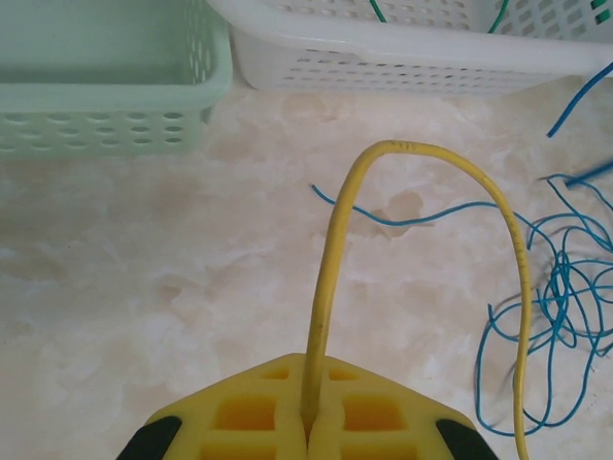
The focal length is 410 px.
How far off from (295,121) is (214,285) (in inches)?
4.40

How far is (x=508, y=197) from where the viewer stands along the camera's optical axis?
0.952ft

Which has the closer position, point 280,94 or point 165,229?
point 165,229

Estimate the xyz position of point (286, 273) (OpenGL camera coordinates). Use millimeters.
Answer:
(-11, -25, -231)

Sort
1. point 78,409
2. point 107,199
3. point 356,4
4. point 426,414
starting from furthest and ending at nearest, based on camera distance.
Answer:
point 356,4 → point 107,199 → point 78,409 → point 426,414

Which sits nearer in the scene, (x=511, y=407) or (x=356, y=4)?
(x=511, y=407)

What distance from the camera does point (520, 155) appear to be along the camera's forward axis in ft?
0.991

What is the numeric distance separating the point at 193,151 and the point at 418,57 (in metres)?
0.130

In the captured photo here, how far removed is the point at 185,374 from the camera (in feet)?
0.672

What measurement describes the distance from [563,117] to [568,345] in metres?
0.171

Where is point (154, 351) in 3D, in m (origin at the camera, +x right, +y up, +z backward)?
(-0.077, -0.061, -0.203)

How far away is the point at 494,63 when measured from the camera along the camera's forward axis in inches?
6.69

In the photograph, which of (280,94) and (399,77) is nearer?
(399,77)

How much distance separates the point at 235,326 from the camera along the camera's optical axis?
217 millimetres

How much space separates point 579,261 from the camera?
286 millimetres

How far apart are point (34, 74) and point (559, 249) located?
13.91 inches

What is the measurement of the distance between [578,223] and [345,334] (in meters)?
0.207

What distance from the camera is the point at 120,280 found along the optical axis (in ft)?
0.673

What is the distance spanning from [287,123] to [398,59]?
0.346ft

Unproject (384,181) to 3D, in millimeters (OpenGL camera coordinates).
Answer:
(51, 32, -263)

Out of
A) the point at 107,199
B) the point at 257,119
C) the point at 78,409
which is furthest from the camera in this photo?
the point at 257,119

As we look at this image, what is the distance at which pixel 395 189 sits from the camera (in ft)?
0.865

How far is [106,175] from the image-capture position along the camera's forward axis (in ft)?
0.702
